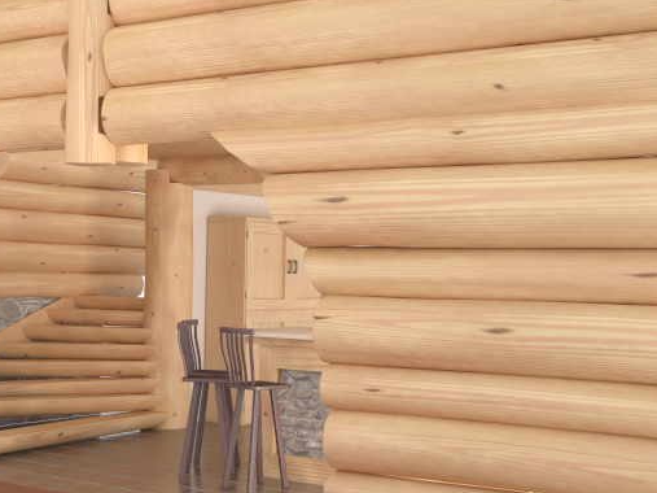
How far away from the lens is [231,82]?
26.9ft

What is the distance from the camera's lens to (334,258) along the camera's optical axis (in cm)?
773

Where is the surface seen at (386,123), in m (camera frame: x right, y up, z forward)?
(0.38, 0.79, 7.50)

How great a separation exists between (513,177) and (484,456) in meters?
1.68

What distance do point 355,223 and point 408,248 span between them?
389 millimetres

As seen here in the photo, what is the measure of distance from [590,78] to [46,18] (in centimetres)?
470

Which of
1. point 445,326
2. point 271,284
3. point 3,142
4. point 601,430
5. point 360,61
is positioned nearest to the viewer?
point 601,430

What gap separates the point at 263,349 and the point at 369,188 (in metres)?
2.96

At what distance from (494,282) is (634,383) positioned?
102 cm

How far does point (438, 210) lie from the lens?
23.4ft

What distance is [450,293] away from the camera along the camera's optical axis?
23.9 feet

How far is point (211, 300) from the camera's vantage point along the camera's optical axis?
13.5 metres

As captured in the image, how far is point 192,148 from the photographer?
11874mm

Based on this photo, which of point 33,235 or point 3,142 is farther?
point 33,235

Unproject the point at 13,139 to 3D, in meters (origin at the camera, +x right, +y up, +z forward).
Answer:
(-2.61, 0.89, 9.44)

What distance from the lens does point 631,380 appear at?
6.60m

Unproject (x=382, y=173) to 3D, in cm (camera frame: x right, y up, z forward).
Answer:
(35, 47, 749)

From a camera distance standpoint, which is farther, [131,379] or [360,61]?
[131,379]

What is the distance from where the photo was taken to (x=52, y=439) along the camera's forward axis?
11.1 metres

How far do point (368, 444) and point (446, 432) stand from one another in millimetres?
552

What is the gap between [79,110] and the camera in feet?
29.0

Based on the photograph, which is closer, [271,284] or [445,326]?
[445,326]

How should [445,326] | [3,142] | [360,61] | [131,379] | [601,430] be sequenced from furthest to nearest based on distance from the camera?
[131,379]
[3,142]
[360,61]
[445,326]
[601,430]
